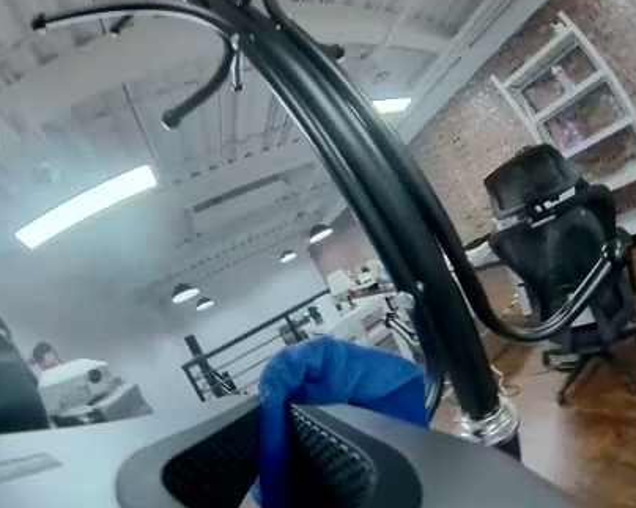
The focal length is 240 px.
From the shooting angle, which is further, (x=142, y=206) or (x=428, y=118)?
(x=428, y=118)

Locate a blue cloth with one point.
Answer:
[343, 378]

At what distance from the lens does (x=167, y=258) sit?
4306 millimetres

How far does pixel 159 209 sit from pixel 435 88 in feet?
13.596

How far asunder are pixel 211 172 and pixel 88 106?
5.851ft

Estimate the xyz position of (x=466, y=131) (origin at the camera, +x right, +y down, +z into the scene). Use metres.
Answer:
(2.105, -1.719, 2.989)

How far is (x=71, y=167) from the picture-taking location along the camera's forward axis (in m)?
1.381

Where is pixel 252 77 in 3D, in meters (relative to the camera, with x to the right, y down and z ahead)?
(-0.550, -1.679, 1.936)

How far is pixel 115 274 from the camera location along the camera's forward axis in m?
3.551

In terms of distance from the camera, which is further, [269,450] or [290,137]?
[290,137]

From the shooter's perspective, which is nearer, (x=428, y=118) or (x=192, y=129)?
(x=192, y=129)

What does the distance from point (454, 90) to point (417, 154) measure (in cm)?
121.4

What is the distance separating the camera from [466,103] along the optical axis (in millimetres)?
2783

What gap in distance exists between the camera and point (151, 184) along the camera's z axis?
153.1 cm

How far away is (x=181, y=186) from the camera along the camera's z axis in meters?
2.696

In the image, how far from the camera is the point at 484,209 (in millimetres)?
3278

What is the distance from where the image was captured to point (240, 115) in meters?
2.306

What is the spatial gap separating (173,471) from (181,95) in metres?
2.413
